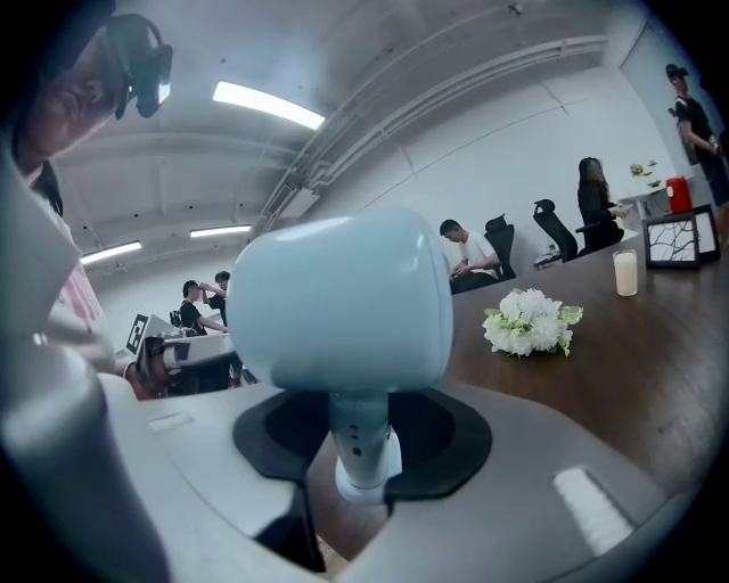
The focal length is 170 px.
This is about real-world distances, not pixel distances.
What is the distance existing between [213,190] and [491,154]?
174.93 inches

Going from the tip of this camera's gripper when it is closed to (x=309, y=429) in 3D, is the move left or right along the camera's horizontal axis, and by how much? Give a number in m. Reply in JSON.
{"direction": "left", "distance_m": 0.019}

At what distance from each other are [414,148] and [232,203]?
11.795 ft

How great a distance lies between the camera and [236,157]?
1.89m

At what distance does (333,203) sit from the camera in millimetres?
3322

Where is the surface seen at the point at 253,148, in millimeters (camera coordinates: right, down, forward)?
(-1765, -2157, 2038)

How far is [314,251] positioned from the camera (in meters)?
0.06

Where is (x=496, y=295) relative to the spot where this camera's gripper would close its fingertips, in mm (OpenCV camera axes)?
(457, -12, 396)

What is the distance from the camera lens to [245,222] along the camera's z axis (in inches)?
135.44

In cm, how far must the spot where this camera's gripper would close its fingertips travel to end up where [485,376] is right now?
27.1

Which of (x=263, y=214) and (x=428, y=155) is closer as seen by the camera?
(x=428, y=155)

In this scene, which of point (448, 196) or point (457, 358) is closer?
point (457, 358)

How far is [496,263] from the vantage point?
136.4 cm

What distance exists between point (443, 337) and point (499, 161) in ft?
9.10

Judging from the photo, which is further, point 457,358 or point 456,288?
point 456,288

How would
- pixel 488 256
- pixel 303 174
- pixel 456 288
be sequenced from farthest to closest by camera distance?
pixel 303 174 → pixel 456 288 → pixel 488 256

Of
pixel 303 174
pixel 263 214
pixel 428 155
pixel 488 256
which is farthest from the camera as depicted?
pixel 263 214

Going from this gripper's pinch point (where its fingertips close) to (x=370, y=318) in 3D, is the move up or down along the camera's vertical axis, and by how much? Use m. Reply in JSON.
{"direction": "up", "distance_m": 0.042}

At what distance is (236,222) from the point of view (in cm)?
320.2

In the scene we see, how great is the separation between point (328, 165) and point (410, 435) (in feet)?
10.89

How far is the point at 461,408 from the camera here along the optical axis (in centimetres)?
6.1

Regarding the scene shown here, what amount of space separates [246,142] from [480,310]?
10.544ft

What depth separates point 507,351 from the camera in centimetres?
24.7

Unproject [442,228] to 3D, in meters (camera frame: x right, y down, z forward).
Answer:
(0.824, -0.580, 1.669)

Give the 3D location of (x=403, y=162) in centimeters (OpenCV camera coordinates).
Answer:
(61.9, -188.9, 232.1)

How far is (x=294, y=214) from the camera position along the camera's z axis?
350.5 centimetres

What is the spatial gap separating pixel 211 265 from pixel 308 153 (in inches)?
135.55
